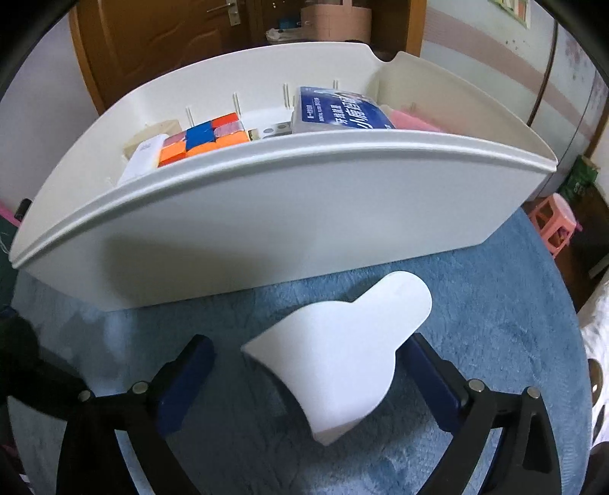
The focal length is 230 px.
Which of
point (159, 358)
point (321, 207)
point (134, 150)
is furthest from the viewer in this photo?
point (134, 150)

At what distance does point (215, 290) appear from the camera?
11.5cm

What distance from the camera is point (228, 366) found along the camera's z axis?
0.103 m

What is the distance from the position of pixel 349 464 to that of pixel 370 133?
127mm

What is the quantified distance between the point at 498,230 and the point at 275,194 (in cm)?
17.8

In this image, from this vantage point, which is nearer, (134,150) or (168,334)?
(168,334)

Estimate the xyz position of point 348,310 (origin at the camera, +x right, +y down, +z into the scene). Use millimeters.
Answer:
(17, 18, 99)

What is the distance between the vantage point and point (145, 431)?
0.044 metres

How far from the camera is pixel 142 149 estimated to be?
0.390ft

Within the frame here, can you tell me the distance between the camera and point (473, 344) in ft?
0.338

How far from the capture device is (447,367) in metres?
0.075

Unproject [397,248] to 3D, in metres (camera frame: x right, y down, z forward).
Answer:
(0.045, -0.010, 0.111)

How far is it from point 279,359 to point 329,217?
5.7 centimetres

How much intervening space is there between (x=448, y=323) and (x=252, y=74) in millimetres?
288

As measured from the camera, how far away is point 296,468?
0.257 feet

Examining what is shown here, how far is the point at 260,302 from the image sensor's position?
0.120 m

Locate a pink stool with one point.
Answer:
(555, 225)

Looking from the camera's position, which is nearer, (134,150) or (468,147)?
(468,147)
